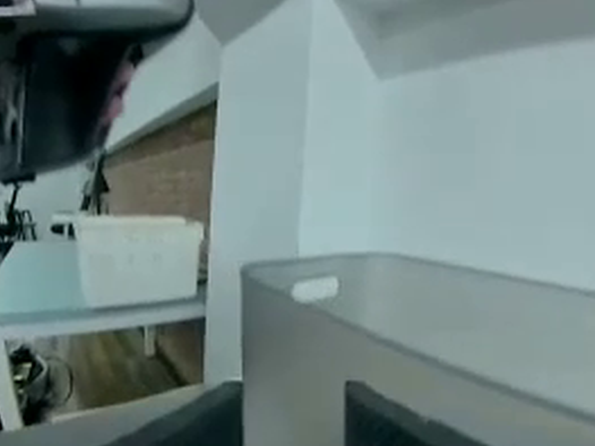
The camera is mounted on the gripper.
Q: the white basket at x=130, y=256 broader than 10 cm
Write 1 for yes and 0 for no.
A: 1
